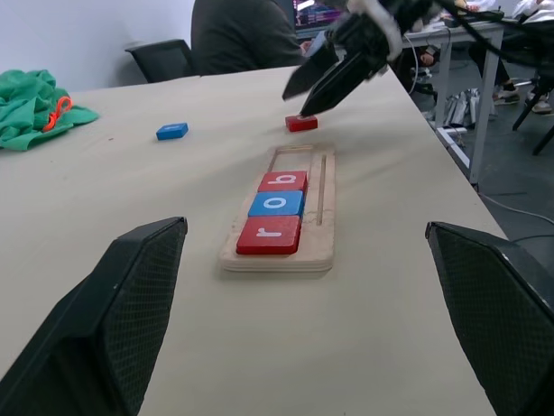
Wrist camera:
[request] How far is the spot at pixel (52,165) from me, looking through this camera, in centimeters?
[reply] Somewhere near 37.7 centimeters.
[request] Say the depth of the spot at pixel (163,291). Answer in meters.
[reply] It's roughly 0.084 meters from the lens.
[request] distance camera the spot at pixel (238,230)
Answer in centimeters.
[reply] Estimated at 20.5 centimeters.
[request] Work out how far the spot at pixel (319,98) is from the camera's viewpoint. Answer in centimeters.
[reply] Approximately 31.7 centimeters.
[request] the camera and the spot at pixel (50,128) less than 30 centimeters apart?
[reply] no
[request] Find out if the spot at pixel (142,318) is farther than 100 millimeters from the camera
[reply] no
